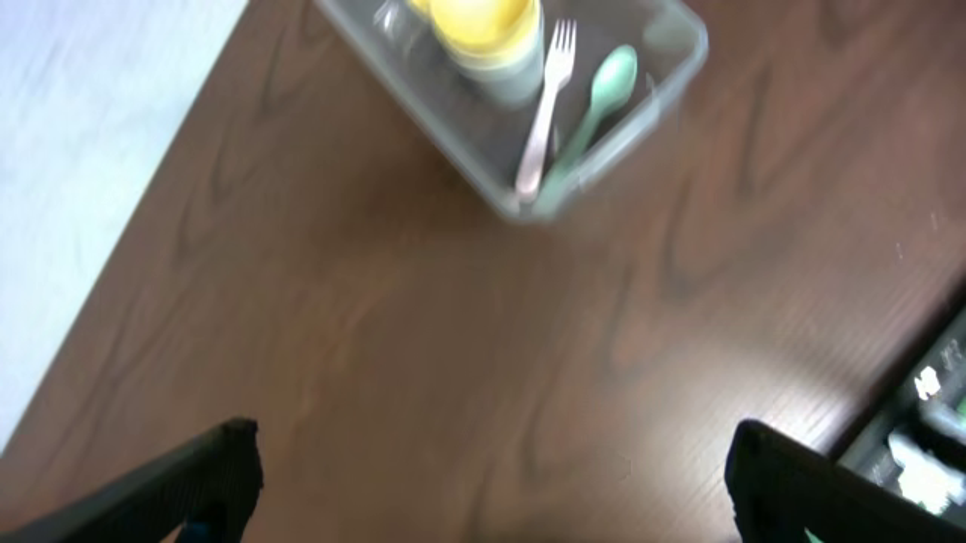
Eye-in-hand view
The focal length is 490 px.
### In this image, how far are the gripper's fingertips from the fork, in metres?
Approx. 0.425 metres.

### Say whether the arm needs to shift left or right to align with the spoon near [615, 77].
Right.

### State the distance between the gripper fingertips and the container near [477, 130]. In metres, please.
Approx. 0.417 metres.

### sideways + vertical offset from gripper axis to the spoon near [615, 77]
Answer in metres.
0.114 metres right, 0.037 metres up.

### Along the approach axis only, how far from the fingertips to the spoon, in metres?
Approx. 0.397 metres.

